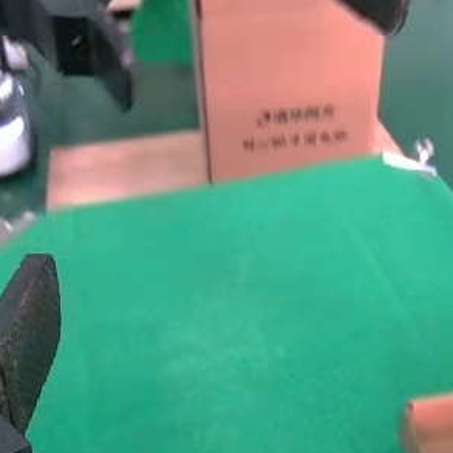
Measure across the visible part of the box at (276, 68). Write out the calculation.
True span ≈ 38.3 cm
Endpoints: (199, 74), (382, 60)
Span in the image = √((382 - 199)² + (74 - 60)²) = 184 px
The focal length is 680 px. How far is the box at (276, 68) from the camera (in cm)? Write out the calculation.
Distance from the camera = focal length · true span / span in the image = 680 · 38.3 / 184 = 141.5 cm
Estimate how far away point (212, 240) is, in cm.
81.4
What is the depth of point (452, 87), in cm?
222.3
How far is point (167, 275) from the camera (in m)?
0.769
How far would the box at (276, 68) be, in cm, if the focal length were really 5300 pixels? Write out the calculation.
Distance from the camera = focal length · true span / span in the image = 5300 · 38.3 / 184 = 1103.2 cm
